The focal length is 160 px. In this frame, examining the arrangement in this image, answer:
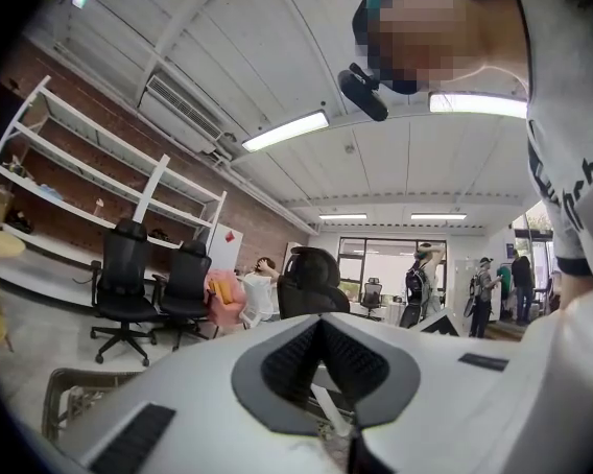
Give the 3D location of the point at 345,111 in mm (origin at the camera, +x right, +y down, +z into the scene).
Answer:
(514, -1433, 1450)

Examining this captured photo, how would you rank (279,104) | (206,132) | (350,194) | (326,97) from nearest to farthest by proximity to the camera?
(326,97), (279,104), (206,132), (350,194)

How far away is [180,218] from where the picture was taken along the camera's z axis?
77.49 inches

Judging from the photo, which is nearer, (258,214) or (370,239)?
(258,214)

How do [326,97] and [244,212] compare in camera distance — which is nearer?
[326,97]

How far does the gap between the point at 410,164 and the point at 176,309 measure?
3.401 m

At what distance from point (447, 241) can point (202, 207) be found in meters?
5.978

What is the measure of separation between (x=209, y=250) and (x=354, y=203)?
288.7 cm

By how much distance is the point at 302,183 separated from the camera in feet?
10.575

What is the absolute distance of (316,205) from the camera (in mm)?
3729

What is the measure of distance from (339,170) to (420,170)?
134.4cm

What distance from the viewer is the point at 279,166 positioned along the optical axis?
281.4 cm

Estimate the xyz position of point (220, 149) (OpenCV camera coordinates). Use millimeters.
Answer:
(-1226, -1370, 2238)

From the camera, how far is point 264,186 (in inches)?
146.02

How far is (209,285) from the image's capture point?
72.21 inches

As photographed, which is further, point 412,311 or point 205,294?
point 205,294

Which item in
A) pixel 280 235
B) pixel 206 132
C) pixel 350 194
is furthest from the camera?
pixel 280 235

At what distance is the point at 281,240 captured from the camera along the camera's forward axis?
4.337m

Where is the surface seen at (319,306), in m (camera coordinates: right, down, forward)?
(0.083, 0.258, 0.552)

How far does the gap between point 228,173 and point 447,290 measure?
593.3 centimetres

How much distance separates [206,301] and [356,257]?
14.004ft

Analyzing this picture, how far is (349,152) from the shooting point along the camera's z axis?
2.095 m

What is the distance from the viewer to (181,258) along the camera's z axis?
166.5 cm
